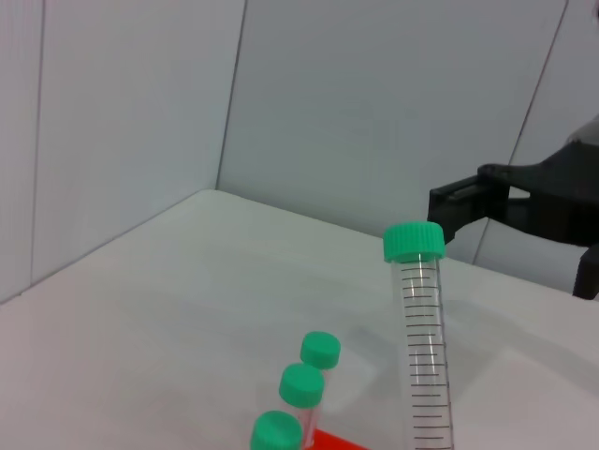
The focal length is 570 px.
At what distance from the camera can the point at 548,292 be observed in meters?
0.741

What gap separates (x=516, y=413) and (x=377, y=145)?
1.306 feet

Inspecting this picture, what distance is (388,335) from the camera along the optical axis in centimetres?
55.3

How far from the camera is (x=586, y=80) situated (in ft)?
2.226

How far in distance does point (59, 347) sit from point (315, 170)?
0.455 m

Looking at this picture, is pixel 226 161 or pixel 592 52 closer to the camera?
pixel 592 52

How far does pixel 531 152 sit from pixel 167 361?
52.2cm

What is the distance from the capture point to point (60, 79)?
1.470 feet

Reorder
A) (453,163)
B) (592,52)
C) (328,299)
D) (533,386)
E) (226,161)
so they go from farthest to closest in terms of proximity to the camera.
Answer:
(226,161) → (453,163) → (592,52) → (328,299) → (533,386)

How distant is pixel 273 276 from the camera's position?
620 millimetres

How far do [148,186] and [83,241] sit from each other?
113mm

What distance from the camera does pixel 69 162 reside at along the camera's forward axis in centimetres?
49.8

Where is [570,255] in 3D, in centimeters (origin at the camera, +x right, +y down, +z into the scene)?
(36.3, 3.6, 75.4)

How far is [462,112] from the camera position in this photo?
72.5 cm

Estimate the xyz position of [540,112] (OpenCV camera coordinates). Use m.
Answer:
(0.302, -0.140, 0.703)

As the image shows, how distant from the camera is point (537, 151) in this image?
28.32 inches
